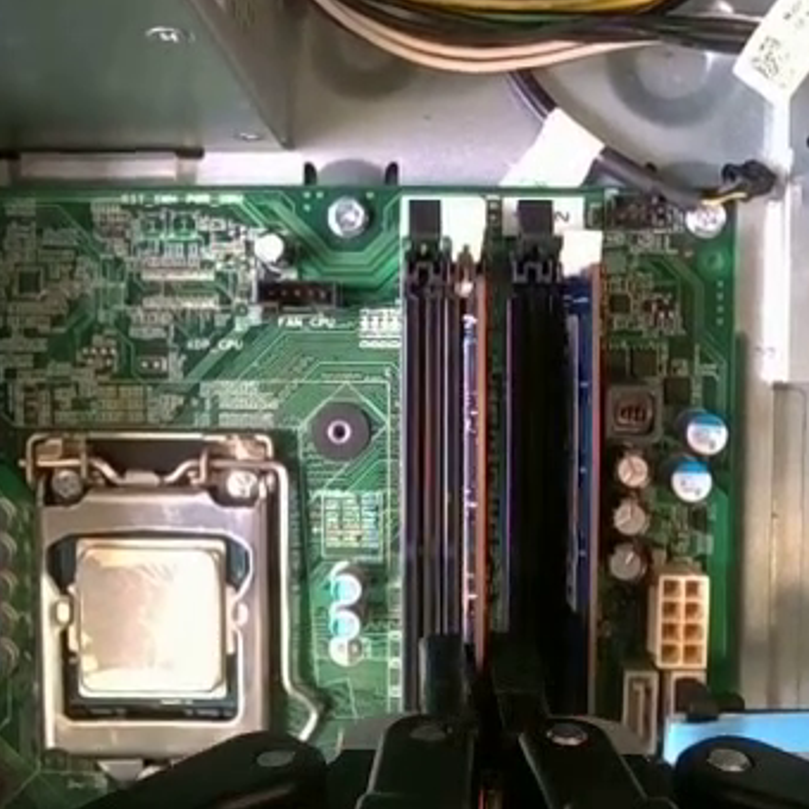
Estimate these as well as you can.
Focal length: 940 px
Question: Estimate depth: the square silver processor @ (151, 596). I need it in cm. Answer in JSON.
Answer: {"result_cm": 19}

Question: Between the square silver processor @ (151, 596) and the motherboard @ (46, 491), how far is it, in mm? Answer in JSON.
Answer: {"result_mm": 30}

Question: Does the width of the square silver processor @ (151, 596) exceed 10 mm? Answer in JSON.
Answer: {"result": true}

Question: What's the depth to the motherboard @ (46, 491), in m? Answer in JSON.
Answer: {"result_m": 0.19}

